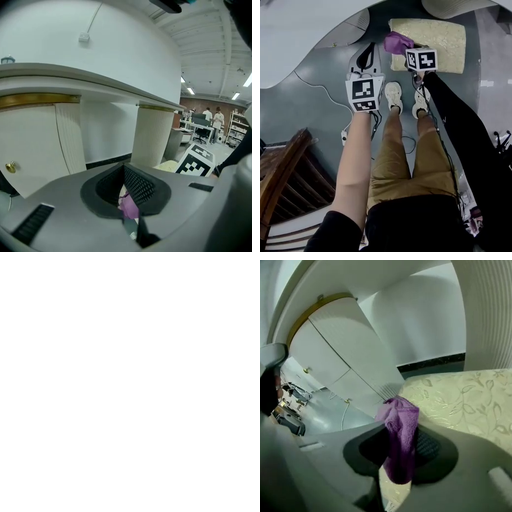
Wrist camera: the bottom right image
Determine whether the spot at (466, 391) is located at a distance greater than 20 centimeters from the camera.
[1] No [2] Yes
[1] No
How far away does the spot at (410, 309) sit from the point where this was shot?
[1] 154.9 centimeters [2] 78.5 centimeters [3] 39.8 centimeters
[3] 39.8 centimeters
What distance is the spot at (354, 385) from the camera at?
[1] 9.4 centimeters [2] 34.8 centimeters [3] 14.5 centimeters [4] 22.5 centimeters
[2] 34.8 centimeters
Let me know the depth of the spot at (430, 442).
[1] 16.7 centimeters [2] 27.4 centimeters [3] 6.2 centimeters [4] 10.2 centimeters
[3] 6.2 centimeters
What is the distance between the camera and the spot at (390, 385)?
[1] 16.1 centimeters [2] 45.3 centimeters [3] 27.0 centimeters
[2] 45.3 centimeters
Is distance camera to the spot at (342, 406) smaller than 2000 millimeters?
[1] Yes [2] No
[1] Yes
